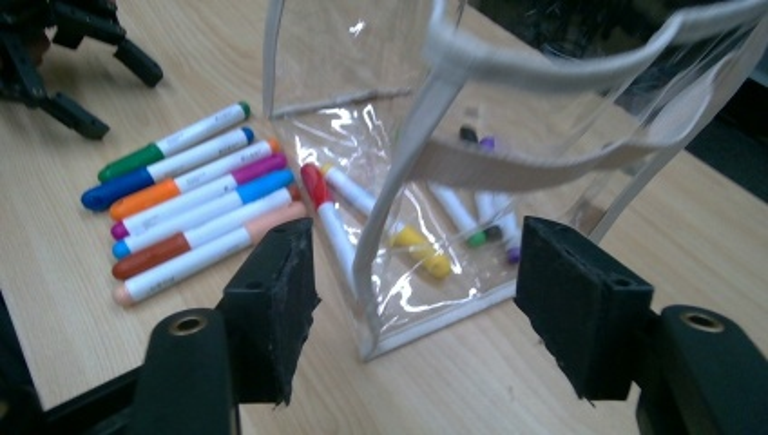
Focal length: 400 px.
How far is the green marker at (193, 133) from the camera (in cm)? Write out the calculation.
Real span: about 13.2 cm
Opposite edges: (98, 179), (249, 107)
Span in pixels = sqrt((249 - 98)^2 + (179 - 107)^2) = 167 px
Distance from the camera = focal length * real span / span in pixels = 400 * 13.2 / 167 = 31.6 cm
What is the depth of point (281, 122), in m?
0.37
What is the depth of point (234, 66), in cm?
41.1
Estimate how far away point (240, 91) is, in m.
0.39
